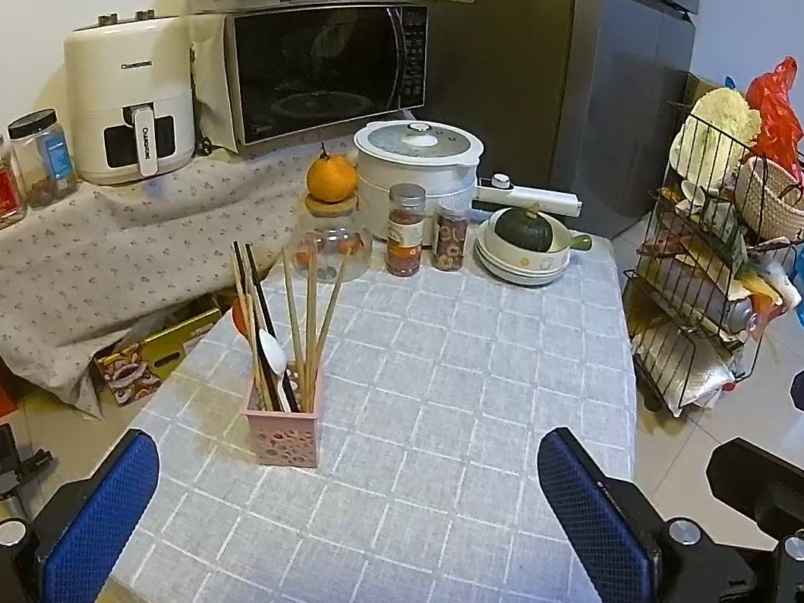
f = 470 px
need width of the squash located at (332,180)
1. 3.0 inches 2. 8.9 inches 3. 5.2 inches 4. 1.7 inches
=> 1
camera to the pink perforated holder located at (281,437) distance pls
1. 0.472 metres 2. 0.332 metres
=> 1
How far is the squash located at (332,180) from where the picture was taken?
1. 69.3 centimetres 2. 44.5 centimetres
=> 1
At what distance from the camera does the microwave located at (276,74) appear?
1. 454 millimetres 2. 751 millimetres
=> 2
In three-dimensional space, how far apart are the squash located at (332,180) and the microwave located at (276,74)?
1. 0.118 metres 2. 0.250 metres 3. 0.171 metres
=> 2
